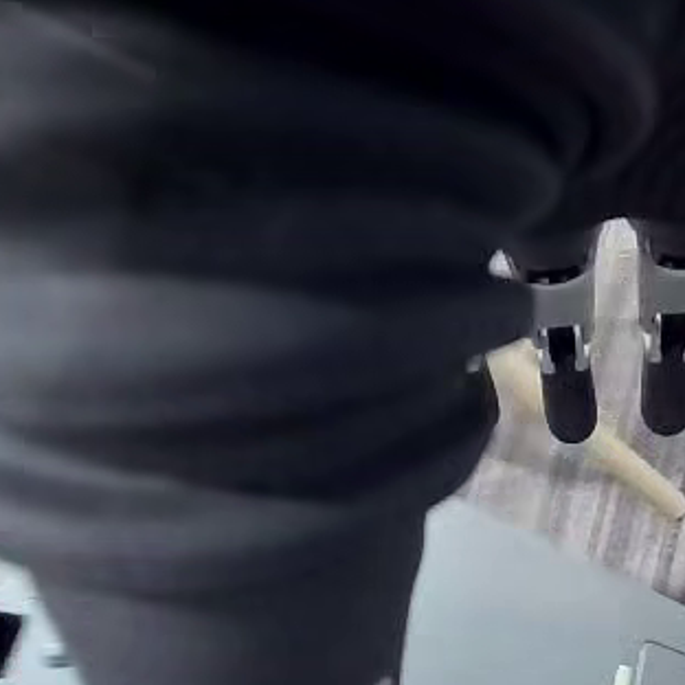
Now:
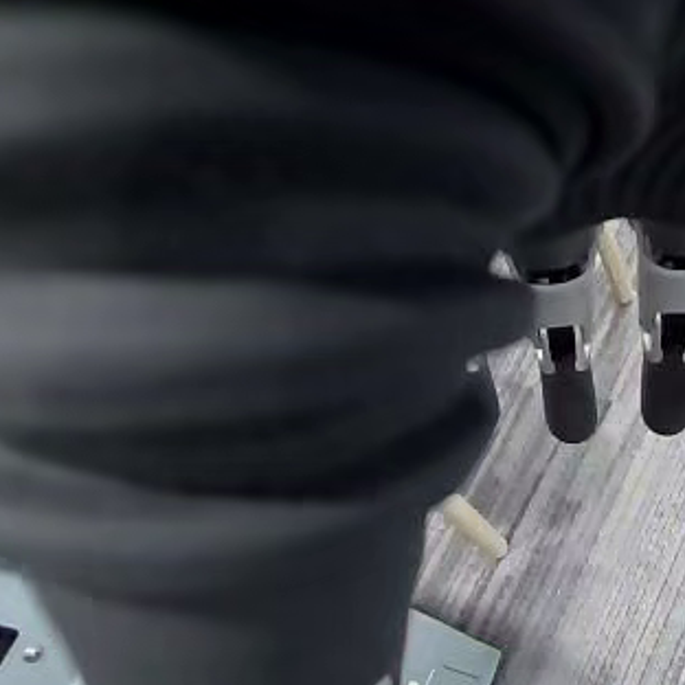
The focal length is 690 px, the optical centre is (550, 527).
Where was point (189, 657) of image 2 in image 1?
on the gripper
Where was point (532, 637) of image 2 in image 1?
out of view
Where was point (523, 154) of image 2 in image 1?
on the gripper
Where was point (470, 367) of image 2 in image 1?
on the gripper
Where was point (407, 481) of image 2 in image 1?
on the gripper
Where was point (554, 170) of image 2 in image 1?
on the gripper
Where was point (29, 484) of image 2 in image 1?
on the gripper
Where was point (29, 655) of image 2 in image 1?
[44, 676]
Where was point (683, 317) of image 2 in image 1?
on the gripper
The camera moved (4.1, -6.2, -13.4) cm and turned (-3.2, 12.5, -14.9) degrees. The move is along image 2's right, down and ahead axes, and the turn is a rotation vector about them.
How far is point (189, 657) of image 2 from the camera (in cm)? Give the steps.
Match in image 1: it moves with the camera, so can't triangulate
Estimated depth ≈ 6.0 cm
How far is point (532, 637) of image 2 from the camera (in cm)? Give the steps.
Match in image 1: out of view, so can't triangulate
Estimated depth ≈ 66.2 cm
